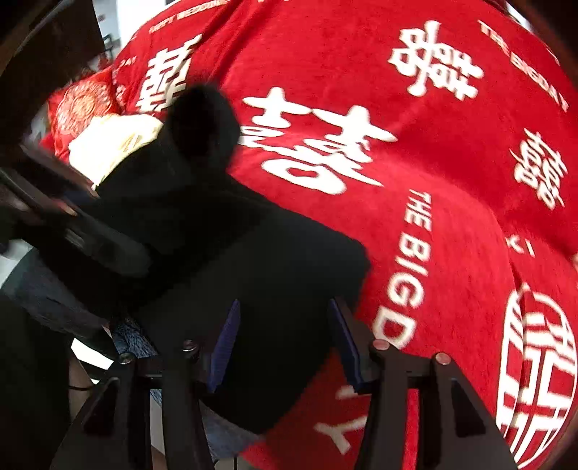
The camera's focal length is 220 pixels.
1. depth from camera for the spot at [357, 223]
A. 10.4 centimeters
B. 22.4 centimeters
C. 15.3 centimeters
B.
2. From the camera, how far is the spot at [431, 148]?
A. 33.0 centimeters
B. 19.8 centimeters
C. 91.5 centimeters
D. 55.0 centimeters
A.
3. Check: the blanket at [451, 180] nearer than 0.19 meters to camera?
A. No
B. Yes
A.
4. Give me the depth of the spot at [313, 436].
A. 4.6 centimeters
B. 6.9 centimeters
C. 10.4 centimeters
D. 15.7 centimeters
C.
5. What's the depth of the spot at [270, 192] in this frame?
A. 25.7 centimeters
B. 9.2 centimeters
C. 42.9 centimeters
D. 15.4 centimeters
A.
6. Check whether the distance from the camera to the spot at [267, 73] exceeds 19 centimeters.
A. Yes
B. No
A.
